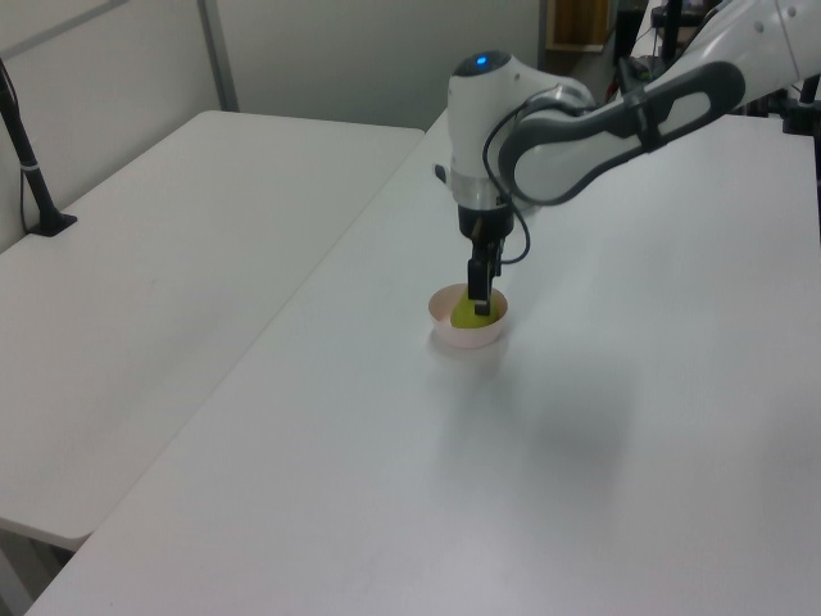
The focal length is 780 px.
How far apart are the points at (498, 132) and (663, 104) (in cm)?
20.2
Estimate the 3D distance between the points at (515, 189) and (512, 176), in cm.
2.1
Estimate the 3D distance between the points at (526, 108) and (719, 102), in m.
0.208
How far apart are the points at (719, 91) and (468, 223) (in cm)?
35.0
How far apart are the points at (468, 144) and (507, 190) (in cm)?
8.3
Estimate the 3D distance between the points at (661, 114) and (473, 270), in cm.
31.9
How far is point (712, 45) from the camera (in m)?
0.779
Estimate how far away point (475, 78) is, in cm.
88.6
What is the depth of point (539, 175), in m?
0.837
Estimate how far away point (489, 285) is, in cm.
105.3
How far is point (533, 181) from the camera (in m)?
0.844
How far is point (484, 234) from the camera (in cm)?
101.7
